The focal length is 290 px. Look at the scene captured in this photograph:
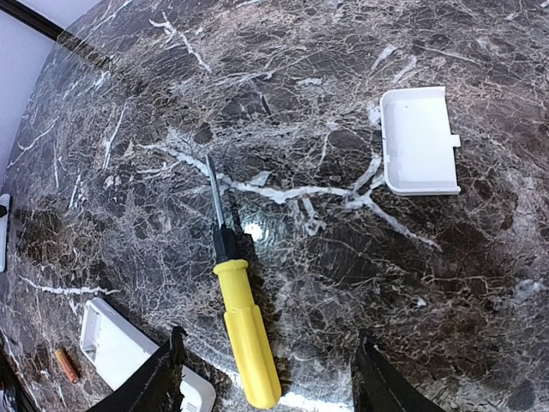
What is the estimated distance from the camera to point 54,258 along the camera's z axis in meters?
0.270

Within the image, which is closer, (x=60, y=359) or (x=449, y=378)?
(x=449, y=378)

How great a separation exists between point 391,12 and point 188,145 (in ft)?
0.557

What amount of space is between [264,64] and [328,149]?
0.270 feet

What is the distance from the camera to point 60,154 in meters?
0.311

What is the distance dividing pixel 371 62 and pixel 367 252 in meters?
0.111

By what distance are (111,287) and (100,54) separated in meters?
0.318

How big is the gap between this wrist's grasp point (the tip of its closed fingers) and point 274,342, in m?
0.056

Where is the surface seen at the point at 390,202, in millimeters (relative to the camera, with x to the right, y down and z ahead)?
(61, -2, 135)

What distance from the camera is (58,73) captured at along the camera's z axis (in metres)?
0.410

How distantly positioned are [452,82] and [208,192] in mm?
162

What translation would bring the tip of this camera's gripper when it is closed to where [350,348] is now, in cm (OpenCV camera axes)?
(4.1, 1.7, 3.5)

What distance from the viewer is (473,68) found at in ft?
0.409

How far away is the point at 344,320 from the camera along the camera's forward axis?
5.23 inches

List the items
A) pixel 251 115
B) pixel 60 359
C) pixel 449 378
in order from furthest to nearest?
pixel 60 359 → pixel 251 115 → pixel 449 378

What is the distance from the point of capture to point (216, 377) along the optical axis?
0.156 meters

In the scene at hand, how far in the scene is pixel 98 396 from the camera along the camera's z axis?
201mm

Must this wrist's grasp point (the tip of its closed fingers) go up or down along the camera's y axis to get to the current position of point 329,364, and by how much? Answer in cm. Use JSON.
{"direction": "down", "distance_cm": 2.7}

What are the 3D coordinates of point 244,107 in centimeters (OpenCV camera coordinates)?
(-1.5, -6.5, 18.7)

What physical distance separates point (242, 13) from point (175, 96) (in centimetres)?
9.2

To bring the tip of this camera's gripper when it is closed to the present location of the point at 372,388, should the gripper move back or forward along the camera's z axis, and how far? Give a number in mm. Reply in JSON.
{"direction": "back", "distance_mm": 24}

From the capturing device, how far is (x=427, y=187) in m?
0.124

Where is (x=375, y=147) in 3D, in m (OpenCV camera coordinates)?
(0.057, -0.031, 0.144)

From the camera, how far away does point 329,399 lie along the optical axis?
0.413 feet

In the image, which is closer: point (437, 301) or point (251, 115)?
point (437, 301)

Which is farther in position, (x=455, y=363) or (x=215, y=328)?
(x=215, y=328)

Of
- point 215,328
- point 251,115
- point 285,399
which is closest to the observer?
point 285,399
